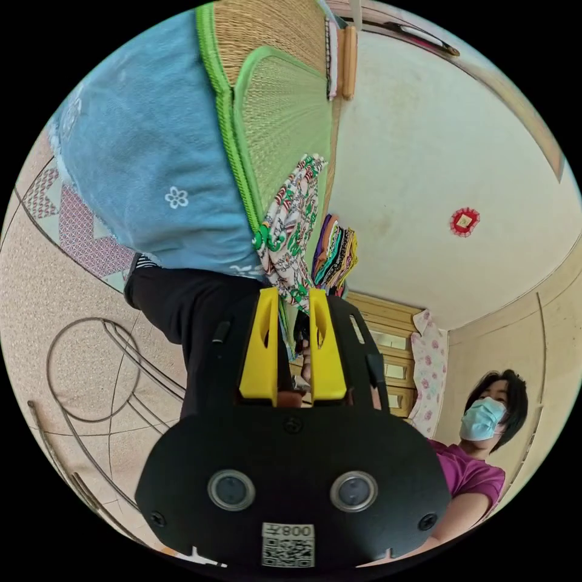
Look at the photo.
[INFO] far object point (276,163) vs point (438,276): point (438,276)
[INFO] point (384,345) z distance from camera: 2.59 m
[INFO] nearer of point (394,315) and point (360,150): point (360,150)
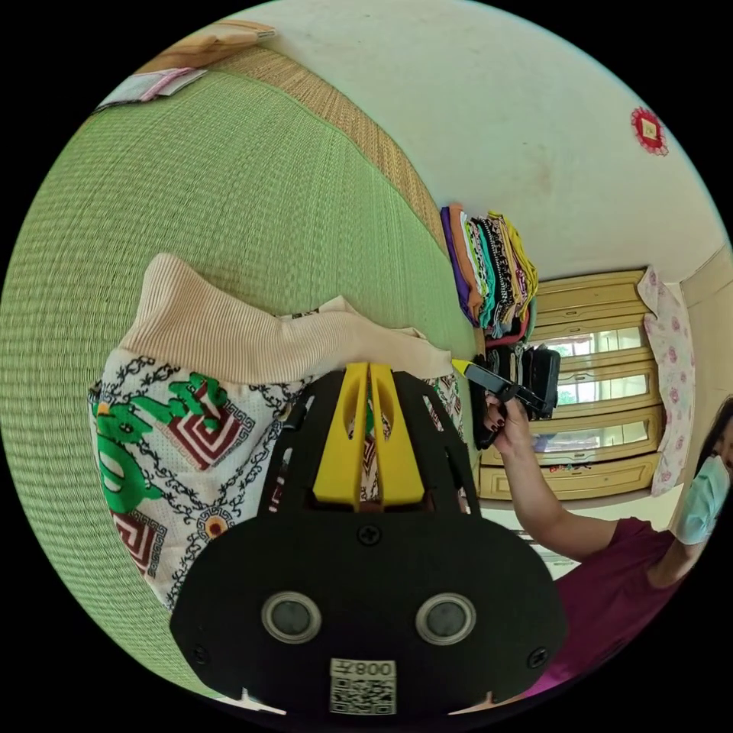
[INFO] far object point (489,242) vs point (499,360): point (499,360)
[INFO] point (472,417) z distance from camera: 0.92 m
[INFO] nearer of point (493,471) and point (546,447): point (546,447)
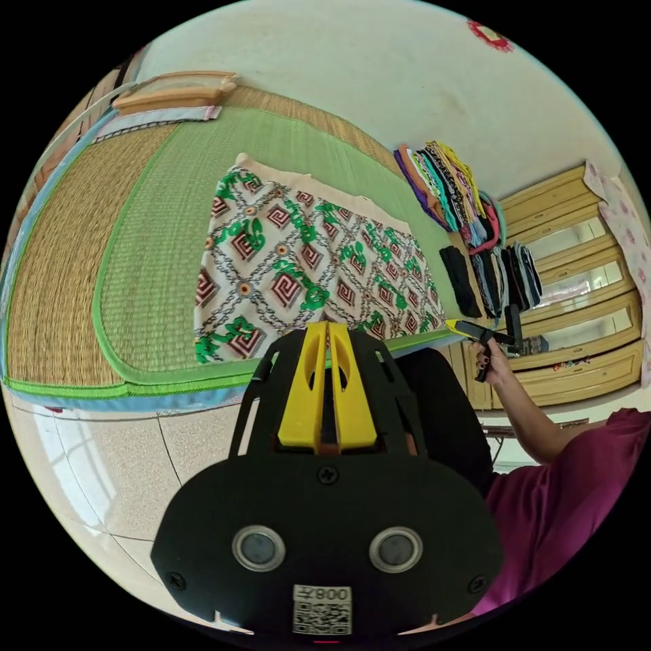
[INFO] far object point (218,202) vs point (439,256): point (439,256)
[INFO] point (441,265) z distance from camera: 0.91 m
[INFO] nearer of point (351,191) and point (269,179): point (269,179)
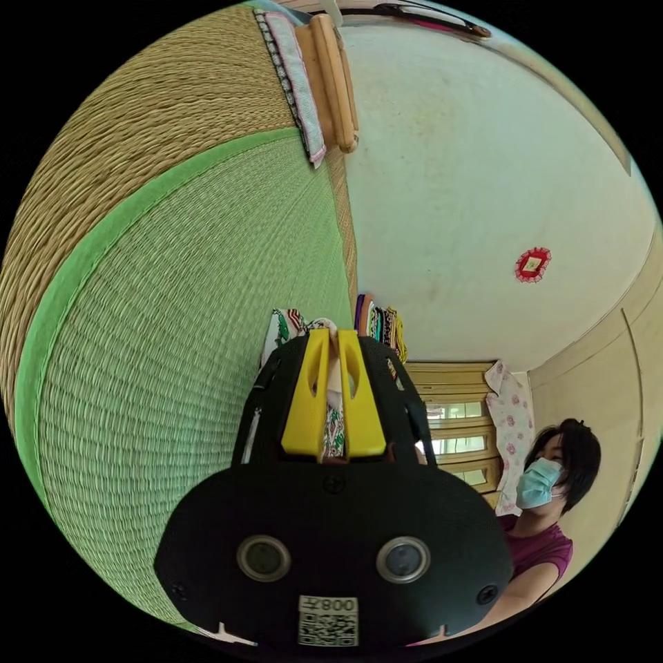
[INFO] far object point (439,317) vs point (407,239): point (439,317)
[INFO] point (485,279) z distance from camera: 1.27 m
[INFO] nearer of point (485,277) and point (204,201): point (204,201)
